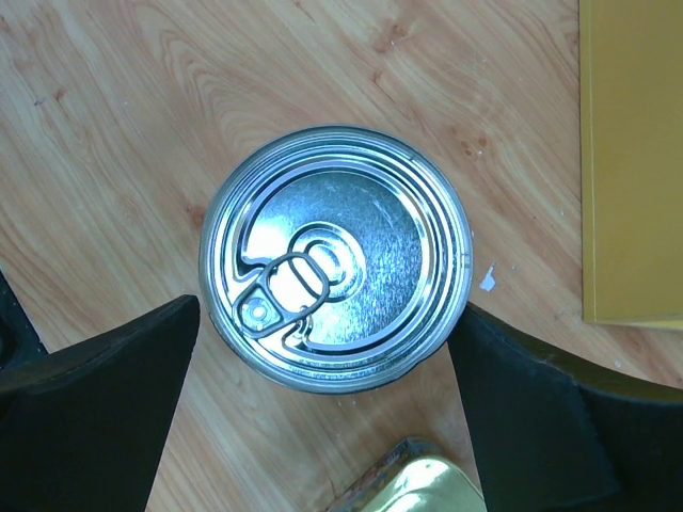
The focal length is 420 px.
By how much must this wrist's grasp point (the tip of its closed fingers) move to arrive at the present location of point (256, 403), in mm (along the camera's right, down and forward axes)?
(-38, 63, 78)

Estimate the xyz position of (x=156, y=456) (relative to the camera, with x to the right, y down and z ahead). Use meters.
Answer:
(-0.052, 0.058, 0.119)

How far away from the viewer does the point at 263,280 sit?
126 millimetres

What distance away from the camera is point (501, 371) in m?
0.100

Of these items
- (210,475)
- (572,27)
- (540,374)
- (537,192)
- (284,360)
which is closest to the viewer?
(540,374)

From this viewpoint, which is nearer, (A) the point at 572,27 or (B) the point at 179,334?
(B) the point at 179,334

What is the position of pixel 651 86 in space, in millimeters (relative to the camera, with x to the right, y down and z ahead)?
(142, -76, 187)

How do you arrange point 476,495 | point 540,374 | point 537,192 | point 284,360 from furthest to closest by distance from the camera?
point 537,192, point 476,495, point 284,360, point 540,374

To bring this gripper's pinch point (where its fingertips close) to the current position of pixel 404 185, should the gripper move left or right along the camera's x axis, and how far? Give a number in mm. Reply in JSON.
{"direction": "right", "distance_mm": 27}

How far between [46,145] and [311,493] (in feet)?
0.872

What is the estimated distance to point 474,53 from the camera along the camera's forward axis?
0.263 meters

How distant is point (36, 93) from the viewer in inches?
10.73

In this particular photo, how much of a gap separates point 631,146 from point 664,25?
0.052 meters

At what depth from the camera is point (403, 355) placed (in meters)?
0.121

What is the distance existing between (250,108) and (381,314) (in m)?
0.191

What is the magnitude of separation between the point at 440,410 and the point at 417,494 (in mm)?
58

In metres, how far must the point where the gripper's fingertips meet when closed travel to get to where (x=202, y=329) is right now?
0.115

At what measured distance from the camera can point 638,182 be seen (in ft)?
0.622

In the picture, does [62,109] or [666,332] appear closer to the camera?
[666,332]

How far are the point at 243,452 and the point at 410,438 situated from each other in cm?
8.9

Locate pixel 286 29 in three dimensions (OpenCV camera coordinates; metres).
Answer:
(-0.034, -0.148, 0.273)

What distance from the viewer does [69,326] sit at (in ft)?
0.789

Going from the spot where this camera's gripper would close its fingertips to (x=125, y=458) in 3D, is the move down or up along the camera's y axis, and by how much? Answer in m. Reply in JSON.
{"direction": "down", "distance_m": 0.031}

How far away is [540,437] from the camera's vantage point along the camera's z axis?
8.0 cm

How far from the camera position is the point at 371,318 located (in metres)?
0.122

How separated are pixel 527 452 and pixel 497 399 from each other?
0.056 ft

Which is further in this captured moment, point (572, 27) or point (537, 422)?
point (572, 27)
